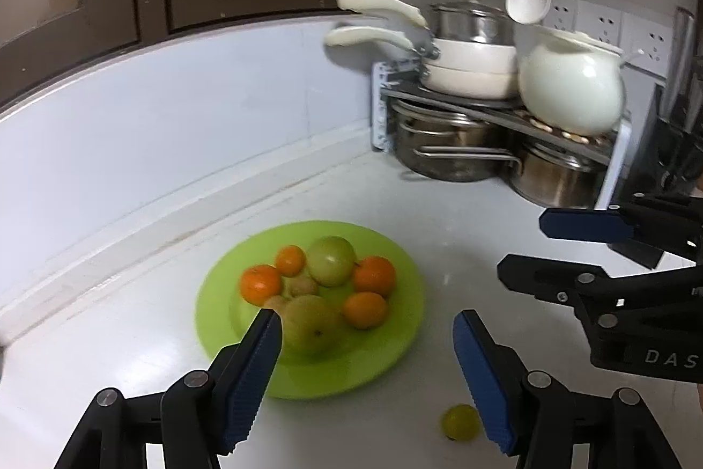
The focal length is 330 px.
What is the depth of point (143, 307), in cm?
30.2
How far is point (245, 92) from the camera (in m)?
0.395
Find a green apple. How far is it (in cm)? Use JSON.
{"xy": [331, 259], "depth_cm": 30.5}
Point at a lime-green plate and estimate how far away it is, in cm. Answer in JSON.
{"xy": [360, 356], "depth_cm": 25.3}
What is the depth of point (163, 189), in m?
0.367
